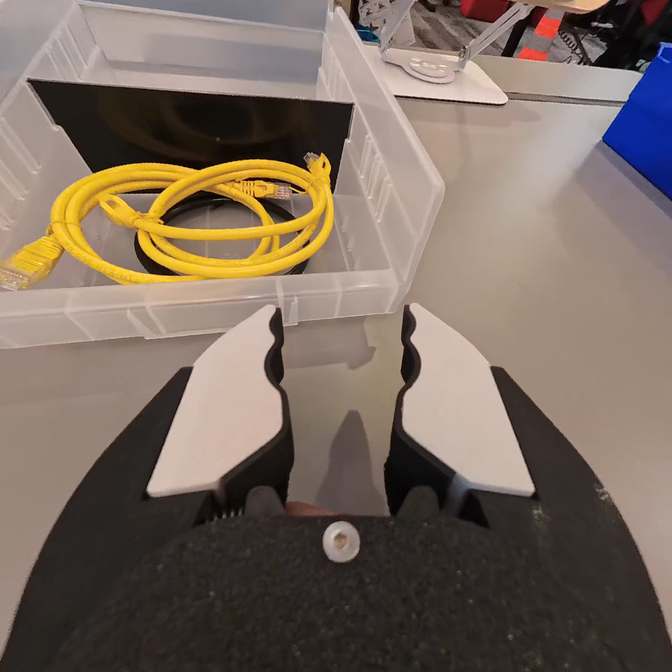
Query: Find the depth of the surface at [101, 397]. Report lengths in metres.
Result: Around 0.171m
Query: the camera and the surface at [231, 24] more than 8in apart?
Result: Yes
